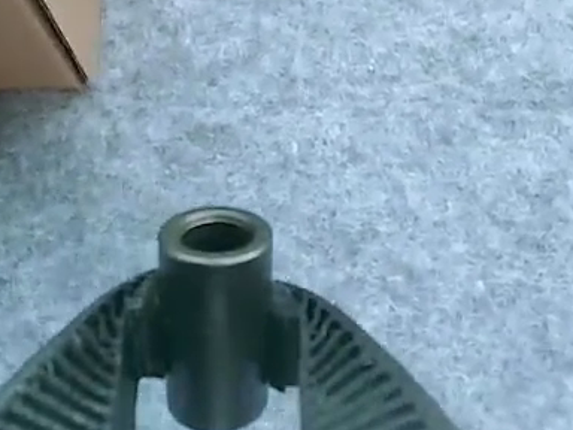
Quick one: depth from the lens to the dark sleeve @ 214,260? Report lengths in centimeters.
10.6 centimeters or so.
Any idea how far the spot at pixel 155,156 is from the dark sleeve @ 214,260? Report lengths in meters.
About 0.096 meters, straight-line.
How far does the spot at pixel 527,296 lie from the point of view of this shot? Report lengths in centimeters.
Close to 17.4 centimeters.
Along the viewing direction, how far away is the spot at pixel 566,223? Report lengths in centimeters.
It's roughly 17.9 centimeters from the lens.
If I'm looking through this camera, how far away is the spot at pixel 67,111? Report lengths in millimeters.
Around 200 millimeters.
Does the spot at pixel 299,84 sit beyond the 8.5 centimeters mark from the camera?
Yes.
